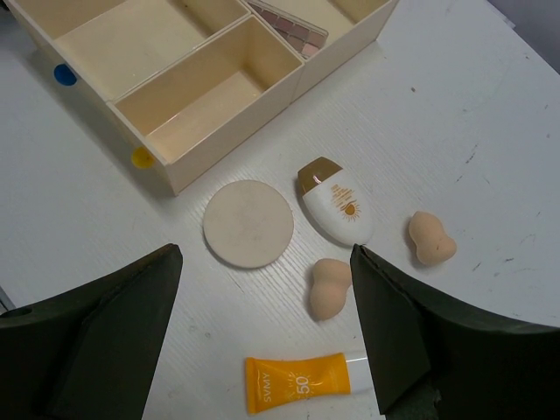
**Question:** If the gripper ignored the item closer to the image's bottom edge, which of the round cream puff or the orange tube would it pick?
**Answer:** the round cream puff

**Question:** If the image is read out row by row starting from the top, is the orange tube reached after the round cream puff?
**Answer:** yes

